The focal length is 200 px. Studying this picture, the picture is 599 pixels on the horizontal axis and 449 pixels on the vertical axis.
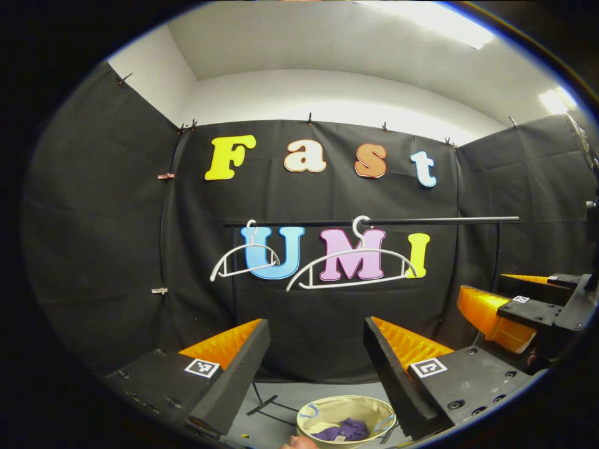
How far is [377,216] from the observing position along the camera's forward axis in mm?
1062

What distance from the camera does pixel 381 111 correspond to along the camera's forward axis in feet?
4.62

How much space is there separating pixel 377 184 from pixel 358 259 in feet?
1.66

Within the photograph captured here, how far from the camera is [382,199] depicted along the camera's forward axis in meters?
1.07

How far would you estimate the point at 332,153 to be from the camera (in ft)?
3.60

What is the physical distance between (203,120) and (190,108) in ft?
2.18

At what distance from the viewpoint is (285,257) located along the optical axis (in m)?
1.02

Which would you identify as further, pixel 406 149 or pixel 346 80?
pixel 346 80

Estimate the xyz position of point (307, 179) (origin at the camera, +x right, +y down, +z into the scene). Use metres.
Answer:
(0.044, -0.279, 1.073)

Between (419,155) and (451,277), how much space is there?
97.3cm

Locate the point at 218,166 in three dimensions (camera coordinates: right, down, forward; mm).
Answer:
(-480, -380, 1053)

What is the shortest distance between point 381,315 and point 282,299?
23.68 inches

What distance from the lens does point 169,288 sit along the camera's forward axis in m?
0.94

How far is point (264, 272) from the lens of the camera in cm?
101.7

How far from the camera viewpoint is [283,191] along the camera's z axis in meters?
1.06

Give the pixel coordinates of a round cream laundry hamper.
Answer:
(317, 413)

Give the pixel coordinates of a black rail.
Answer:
(417,221)

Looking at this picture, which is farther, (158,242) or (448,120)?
(448,120)
